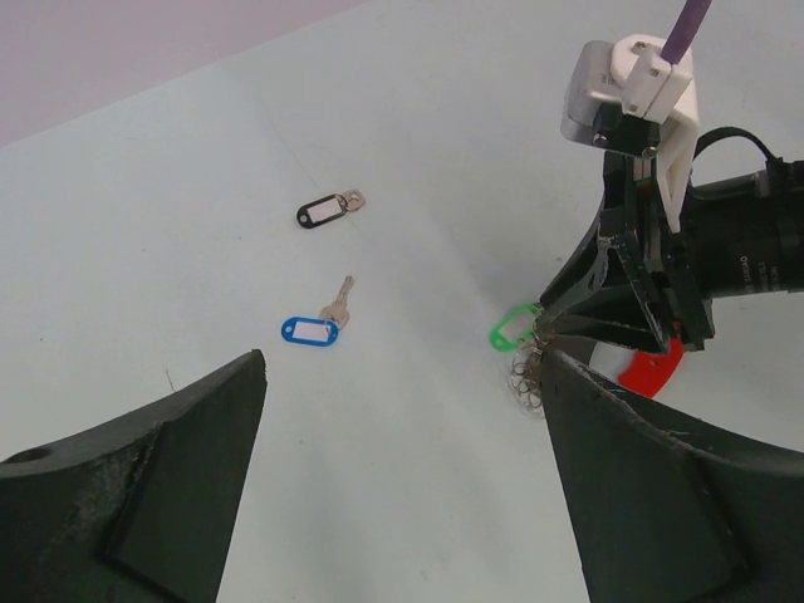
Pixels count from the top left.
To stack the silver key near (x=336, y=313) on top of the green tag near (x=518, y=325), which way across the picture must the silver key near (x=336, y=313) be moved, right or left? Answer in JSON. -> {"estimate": "right"}
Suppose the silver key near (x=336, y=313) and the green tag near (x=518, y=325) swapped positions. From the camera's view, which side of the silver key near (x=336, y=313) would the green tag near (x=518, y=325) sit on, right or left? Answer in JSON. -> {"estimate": "left"}
